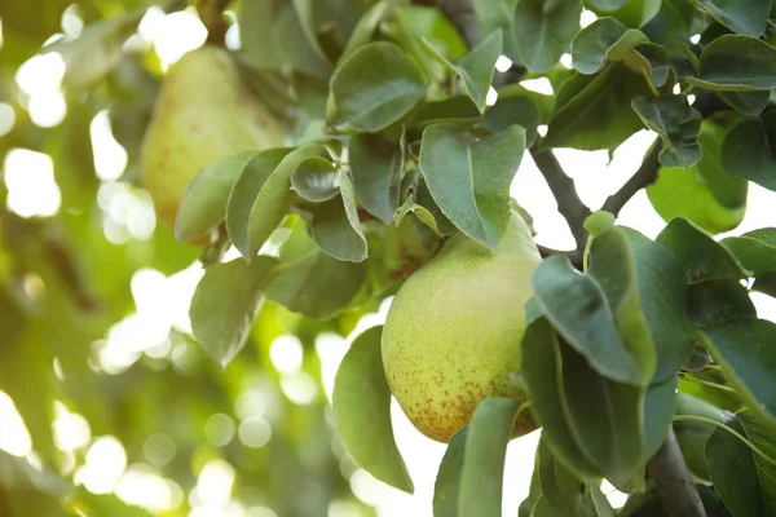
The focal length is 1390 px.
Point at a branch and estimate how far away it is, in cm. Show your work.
Location: (564, 198)
Opposite edges: (534, 147), (580, 261)
Size in pixels = √((580 − 534)² + (261 − 147)²) = 123 px
Real size ≈ 5.5 cm
Distance from the camera = focal length × real size / size in pixels = 1390 × 5.5 / 123 = 62.2 cm
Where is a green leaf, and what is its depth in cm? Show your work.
Location: (367, 411)
Opposite edges: (356, 337), (383, 481)
Size in pixels = √((383 − 356)² + (481 − 337)²) = 147 px
Real size ≈ 6.2 cm
Distance from the camera = focal length × real size / size in pixels = 1390 × 6.2 / 147 = 58.6 cm
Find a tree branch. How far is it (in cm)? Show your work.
Location: (635, 181)
Opposite edges: (609, 211), (661, 140)
Size in pixels = √((661 − 609)² + (211 − 140)²) = 88 px
Real size ≈ 3.9 cm
Distance from the camera = focal length × real size / size in pixels = 1390 × 3.9 / 88 = 61.6 cm
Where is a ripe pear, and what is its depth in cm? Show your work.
Location: (462, 332)
Opposite edges: (423, 433), (514, 213)
Size in pixels = √((514 − 423)² + (433 − 213)²) = 238 px
Real size ≈ 9.1 cm
Distance from the camera = focal length × real size / size in pixels = 1390 × 9.1 / 238 = 53.1 cm
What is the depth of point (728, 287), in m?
0.494
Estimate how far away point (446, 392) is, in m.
0.527
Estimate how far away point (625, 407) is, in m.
0.465
